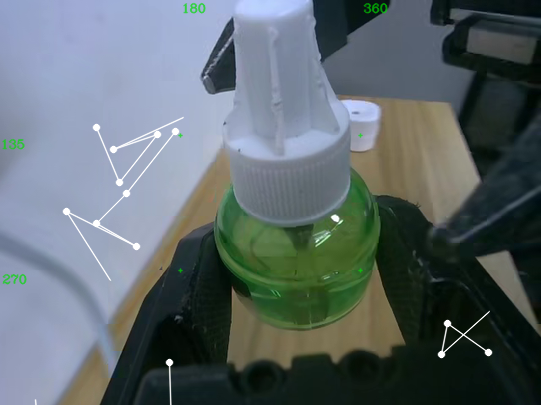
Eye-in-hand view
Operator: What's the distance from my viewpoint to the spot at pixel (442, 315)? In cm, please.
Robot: 6.6 cm
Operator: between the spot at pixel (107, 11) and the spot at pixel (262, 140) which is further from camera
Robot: the spot at pixel (107, 11)
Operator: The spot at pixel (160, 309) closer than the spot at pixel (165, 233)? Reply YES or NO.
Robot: YES
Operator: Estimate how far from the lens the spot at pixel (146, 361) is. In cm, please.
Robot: 5.8 cm
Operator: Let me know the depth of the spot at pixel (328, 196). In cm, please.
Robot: 6.7 cm
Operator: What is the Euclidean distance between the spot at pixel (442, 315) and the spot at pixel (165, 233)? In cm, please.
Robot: 31.1 cm
